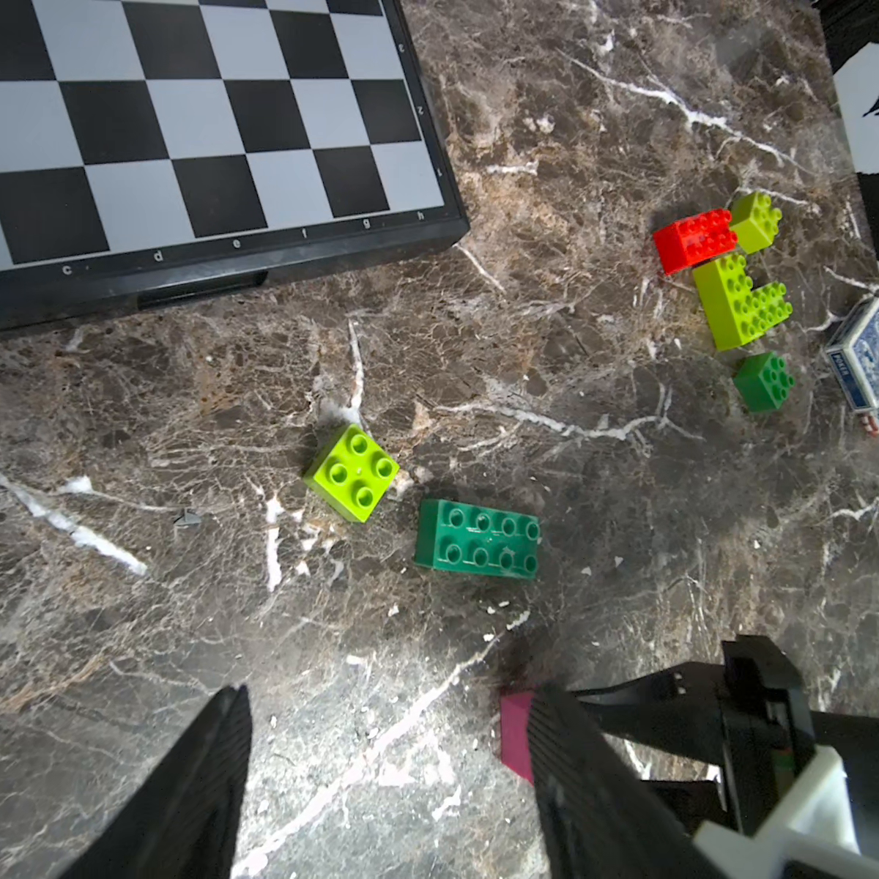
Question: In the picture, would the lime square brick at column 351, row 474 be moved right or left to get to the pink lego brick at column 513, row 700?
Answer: Right.

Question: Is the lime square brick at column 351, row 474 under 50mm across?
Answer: Yes.

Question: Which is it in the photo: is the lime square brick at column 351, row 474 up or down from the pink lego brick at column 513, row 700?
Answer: Up.

